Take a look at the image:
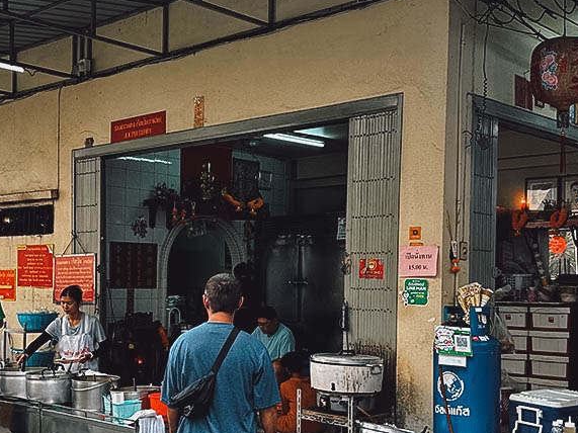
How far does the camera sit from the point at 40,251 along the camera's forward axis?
1064 centimetres

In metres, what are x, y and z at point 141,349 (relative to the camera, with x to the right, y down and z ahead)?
(-1.84, 1.66, 10.42)

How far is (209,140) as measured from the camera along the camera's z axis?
8.92 metres

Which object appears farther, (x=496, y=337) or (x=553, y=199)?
(x=553, y=199)

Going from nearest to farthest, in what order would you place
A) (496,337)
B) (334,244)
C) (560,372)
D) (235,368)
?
(235,368) < (496,337) < (560,372) < (334,244)

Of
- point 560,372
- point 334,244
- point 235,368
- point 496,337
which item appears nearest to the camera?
point 235,368

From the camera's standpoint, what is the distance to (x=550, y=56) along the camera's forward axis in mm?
7333

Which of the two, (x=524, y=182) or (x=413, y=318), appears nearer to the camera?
(x=413, y=318)

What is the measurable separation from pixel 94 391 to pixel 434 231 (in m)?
3.15

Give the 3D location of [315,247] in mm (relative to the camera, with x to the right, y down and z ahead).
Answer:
(392, 486, 13208)

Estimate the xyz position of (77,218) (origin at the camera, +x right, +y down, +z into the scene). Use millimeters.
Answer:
(-2591, 17, 10277)

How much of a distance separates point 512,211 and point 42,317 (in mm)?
6027

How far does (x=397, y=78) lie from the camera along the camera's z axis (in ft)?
24.3

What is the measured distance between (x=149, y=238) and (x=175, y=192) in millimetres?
768

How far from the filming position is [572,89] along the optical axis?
729 centimetres

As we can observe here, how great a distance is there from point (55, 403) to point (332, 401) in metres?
2.52

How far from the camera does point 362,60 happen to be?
25.1 ft

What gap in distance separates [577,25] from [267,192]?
20.4ft

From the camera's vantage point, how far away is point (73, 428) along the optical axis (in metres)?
6.99

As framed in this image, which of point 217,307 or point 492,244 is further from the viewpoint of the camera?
point 492,244

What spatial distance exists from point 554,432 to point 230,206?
6777 mm

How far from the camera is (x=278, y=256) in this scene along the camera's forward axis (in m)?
13.5

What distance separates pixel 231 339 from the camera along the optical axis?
16.9 ft
